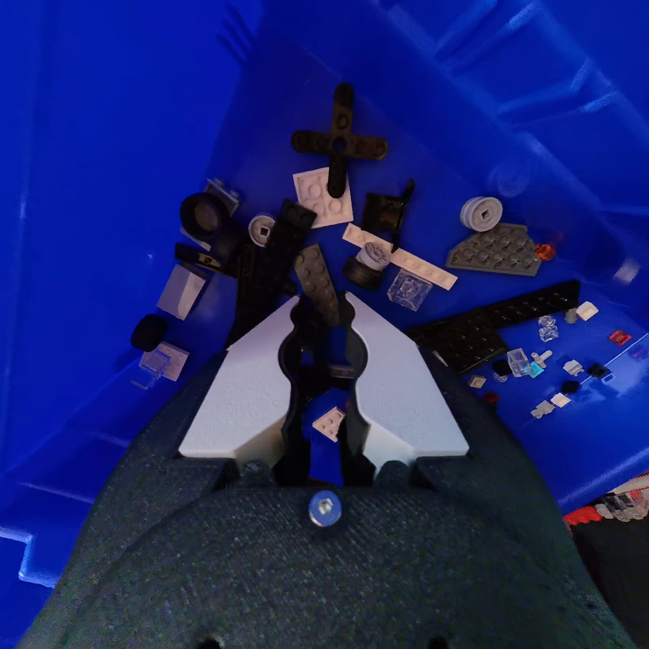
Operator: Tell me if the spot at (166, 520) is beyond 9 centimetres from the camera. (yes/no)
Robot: No
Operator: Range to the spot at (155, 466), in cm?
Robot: 6.1 centimetres
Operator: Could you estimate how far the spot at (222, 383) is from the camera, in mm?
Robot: 81 millimetres
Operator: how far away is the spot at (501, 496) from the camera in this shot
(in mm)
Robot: 56 millimetres
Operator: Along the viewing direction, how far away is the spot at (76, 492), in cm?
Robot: 11.7 centimetres
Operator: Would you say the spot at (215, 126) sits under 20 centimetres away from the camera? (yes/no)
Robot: Yes
